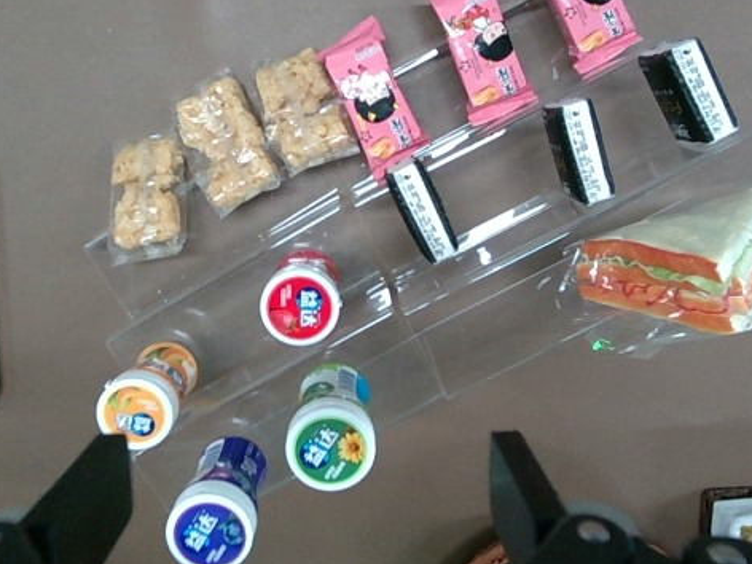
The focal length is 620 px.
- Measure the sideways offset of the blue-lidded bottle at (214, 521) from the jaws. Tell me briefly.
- I'd say 3.1 inches to the left.
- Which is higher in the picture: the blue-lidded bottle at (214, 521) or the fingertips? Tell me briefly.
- The fingertips are higher in the picture.
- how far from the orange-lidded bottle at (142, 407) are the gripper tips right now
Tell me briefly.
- Something like 12.6 inches.
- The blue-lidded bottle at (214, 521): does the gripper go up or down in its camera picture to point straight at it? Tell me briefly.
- Down, in the camera frame.
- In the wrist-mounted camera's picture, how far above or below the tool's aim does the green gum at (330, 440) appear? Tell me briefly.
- Approximately 4.1 inches down.
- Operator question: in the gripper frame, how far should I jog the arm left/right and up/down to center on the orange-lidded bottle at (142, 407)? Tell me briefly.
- It's 5.6 inches to the left and 4.3 inches down.
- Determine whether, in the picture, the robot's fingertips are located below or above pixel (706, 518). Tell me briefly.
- In the picture, the robot's fingertips are above pixel (706, 518).
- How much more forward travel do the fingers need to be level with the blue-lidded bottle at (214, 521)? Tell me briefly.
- 8.1 inches.
